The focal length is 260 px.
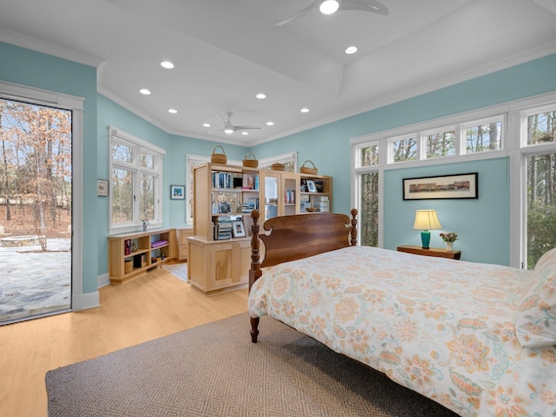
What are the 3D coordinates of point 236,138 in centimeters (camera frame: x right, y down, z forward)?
(-107, -181, 668)

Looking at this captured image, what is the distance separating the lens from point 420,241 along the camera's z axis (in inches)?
156

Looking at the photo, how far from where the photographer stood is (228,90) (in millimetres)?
3922

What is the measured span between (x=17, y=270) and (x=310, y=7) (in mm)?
4041

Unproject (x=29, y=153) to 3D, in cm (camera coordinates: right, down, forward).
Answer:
(-281, -62, 286)

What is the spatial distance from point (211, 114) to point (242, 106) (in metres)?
0.73

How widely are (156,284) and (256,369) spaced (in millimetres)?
2740

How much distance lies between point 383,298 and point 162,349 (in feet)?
6.26

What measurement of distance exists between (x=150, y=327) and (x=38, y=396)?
40.5 inches

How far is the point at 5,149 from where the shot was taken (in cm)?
271

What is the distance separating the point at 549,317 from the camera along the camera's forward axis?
3.24ft

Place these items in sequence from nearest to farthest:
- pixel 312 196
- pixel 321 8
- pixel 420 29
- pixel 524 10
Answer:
1. pixel 321 8
2. pixel 524 10
3. pixel 420 29
4. pixel 312 196

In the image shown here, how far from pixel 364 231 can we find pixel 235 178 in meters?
2.53

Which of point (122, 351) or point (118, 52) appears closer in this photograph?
point (122, 351)

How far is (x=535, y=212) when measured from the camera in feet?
10.5

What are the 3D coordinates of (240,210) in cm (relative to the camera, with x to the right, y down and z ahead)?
(-62, 3, 424)

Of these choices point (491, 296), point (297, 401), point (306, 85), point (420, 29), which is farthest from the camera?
point (306, 85)

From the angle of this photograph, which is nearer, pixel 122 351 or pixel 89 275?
pixel 122 351

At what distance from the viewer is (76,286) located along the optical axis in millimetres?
2991

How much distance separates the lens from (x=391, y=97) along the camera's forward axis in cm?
421

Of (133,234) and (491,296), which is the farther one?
(133,234)

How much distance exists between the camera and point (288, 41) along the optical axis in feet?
10.5

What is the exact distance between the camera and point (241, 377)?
6.17ft
